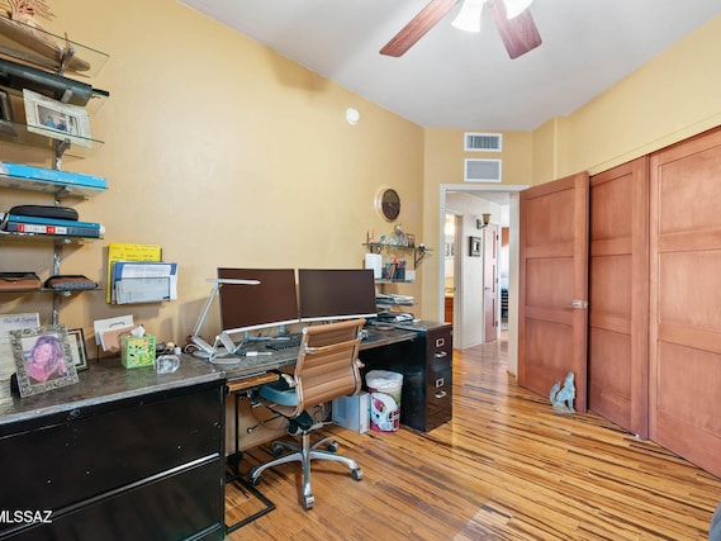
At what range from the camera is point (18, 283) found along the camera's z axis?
4.87ft

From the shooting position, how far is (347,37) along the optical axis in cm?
247

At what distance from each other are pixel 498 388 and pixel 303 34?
3599 mm

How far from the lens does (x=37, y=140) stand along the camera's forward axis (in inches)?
64.7

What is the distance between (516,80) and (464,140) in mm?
1039

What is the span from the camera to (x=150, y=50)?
6.62 ft

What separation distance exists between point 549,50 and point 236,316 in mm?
2693

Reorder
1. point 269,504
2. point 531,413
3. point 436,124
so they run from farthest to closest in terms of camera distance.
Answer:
point 436,124, point 531,413, point 269,504

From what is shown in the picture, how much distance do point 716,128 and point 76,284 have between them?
11.7 ft

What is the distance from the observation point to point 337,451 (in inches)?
98.7

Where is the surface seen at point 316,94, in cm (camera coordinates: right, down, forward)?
(-35, -136, 291)

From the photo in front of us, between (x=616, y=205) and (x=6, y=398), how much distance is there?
386cm

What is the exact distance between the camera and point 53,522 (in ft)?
3.93

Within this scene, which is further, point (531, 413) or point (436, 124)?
point (436, 124)

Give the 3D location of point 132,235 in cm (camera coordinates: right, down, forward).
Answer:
(-120, -19, 196)

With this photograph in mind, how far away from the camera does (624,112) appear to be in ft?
9.93

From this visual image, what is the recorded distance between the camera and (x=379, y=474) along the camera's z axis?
2263 mm

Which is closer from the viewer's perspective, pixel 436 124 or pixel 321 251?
pixel 321 251

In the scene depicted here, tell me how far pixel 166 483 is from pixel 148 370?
0.46m

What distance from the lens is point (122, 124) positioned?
191 cm

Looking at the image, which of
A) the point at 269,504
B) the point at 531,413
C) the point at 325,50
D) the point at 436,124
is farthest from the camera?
the point at 436,124

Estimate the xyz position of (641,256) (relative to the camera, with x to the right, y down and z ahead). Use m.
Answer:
(2.04, -0.10, 2.82)

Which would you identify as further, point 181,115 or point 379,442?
point 379,442
